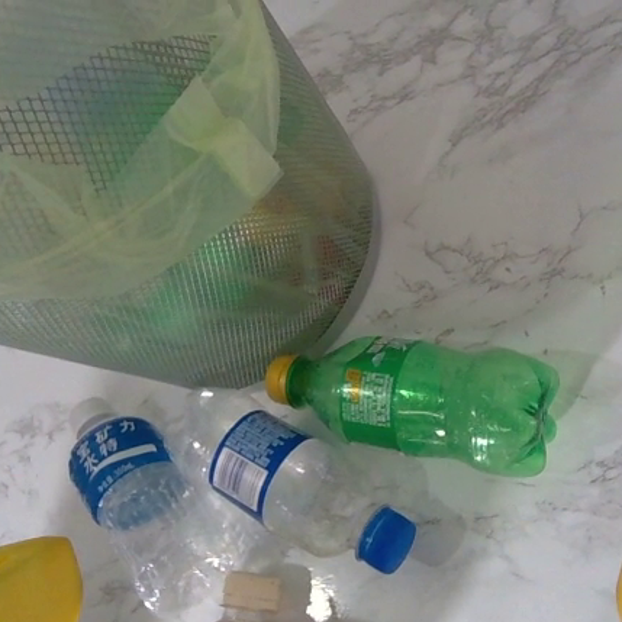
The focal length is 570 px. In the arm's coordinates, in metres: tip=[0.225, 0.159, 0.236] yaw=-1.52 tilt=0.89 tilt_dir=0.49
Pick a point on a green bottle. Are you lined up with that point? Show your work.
Green bottle: pixel (441, 405)
Going straight down, the gripper lands at: (564, 563)
Offset right in the image ~ -0.039 m
Offset up in the image ~ 0.071 m
Image right, in the arm's axes = (cos(yaw), sin(yaw)) = (cos(-1.52), sin(-1.52)) = (0.051, -0.999)
Image up, in the arm's axes = (-sin(yaw), cos(yaw)) = (0.999, 0.051)
Move = offset right * image right + offset up * image up = -0.039 * (0.051, -0.999) + 0.071 * (0.999, 0.051) = (0.069, 0.043) m
New position = tip + move = (0.225, 0.159) + (0.069, 0.043) = (0.294, 0.202) m
Distance to move = sqrt(0.069**2 + 0.043**2) = 0.081 m
Lined up (within 0.02 m)? 0.081 >= 0.02, so no
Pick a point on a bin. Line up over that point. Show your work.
Bin: pixel (173, 274)
Going straight down, the gripper lands at: (564, 563)
Offset right in the image ~ -0.126 m
Offset up in the image ~ 0.119 m
Image right, in the arm's axes = (cos(yaw), sin(yaw)) = (cos(-1.52), sin(-1.52)) = (0.051, -0.999)
Image up, in the arm's axes = (-sin(yaw), cos(yaw)) = (0.999, 0.051)
Move = offset right * image right + offset up * image up = -0.126 * (0.051, -0.999) + 0.119 * (0.999, 0.051) = (0.112, 0.132) m
New position = tip + move = (0.225, 0.159) + (0.112, 0.132) = (0.337, 0.291) m
Distance to move = sqrt(0.112**2 + 0.132**2) = 0.173 m
Lined up before moving (within 0.02 m)? 0.173 >= 0.02, so no
